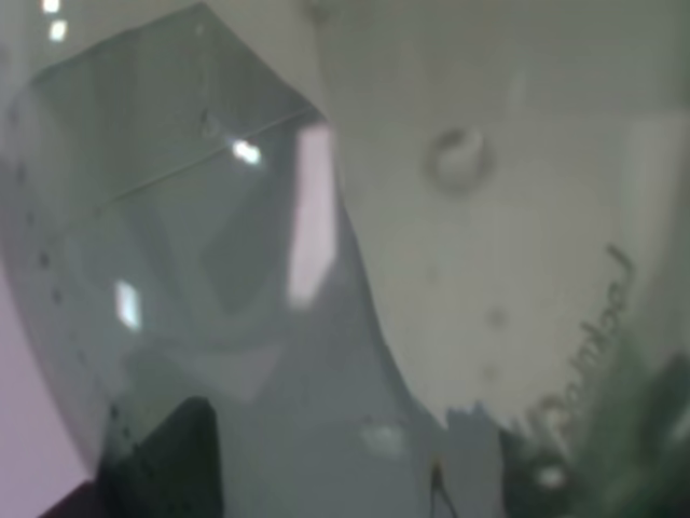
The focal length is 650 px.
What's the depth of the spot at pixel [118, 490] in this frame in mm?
89 mm
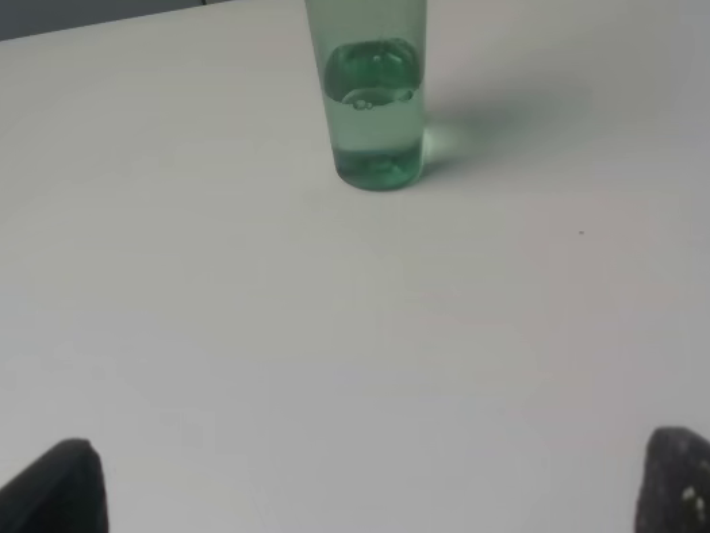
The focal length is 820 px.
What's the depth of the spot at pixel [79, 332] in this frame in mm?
448 mm
